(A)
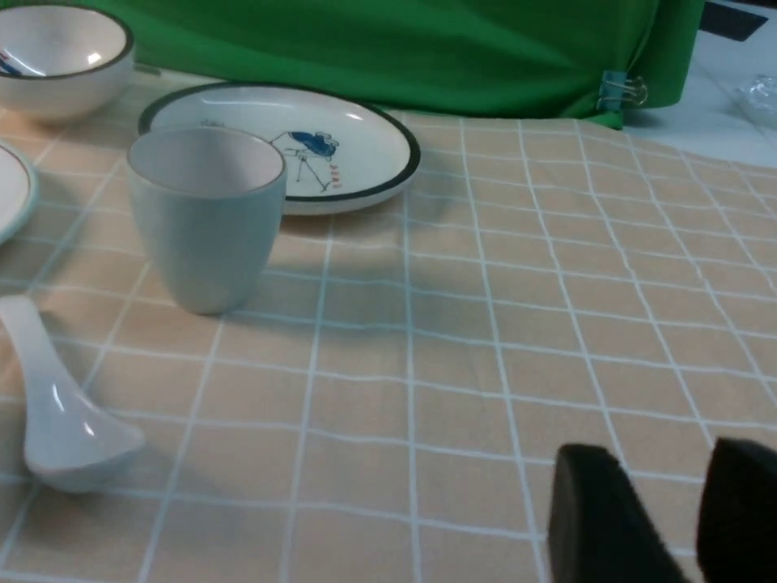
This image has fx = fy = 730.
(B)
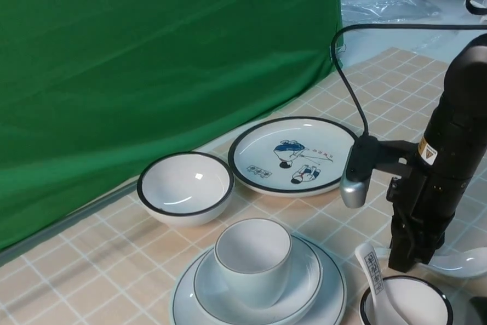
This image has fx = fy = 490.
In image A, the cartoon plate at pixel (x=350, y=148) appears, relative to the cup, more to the right.
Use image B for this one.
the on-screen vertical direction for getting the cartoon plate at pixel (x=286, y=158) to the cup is down
